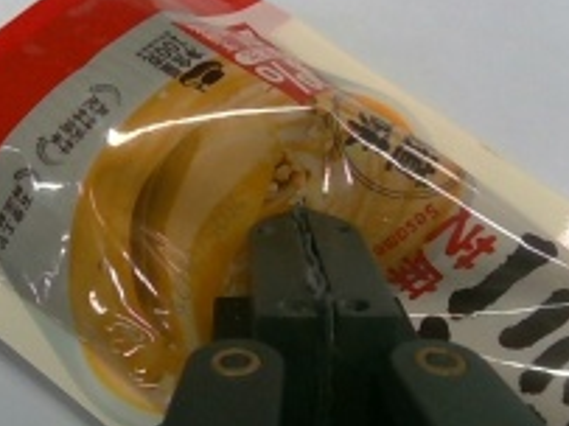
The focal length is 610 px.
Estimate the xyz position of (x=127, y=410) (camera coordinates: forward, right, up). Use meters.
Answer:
(0.091, -0.024, -0.030)

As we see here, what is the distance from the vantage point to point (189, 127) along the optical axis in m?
0.098

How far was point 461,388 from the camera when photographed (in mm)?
68

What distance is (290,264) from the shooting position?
9.0cm

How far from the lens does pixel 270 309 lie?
0.261ft

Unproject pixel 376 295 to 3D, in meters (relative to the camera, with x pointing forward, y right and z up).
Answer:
(0.082, 0.012, -0.011)

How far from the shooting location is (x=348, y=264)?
0.089 m

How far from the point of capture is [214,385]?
67 mm

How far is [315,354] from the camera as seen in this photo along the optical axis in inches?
3.09

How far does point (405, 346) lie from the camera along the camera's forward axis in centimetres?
7.6

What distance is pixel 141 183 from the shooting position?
0.097 meters

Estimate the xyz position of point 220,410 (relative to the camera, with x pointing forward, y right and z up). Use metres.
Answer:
(0.063, -0.007, -0.021)

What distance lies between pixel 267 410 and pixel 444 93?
0.306ft
